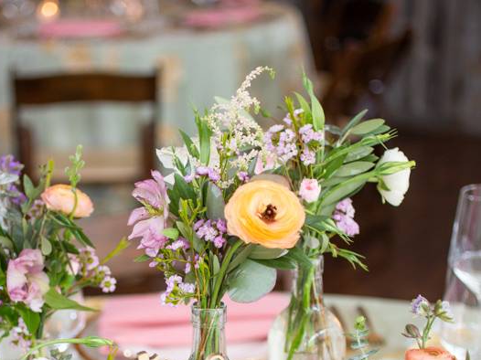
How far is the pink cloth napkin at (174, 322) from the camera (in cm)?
181.9
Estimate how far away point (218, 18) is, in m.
4.58
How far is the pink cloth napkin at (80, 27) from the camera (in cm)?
438.5
